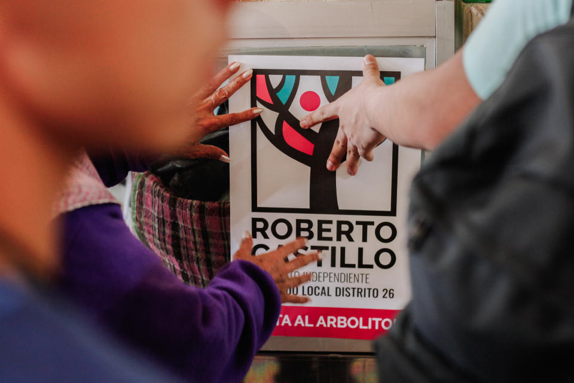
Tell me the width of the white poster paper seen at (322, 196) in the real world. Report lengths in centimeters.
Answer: Something like 32.7 centimeters.
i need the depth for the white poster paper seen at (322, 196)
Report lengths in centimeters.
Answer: The depth is 110.9 centimeters.
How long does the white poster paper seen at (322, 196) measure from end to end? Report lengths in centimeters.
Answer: Roughly 49.0 centimeters at its longest.
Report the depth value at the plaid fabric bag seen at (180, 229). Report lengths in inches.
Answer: I'd say 45.5 inches.
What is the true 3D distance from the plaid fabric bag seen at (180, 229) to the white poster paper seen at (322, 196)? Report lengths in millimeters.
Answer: Close to 256 millimeters.
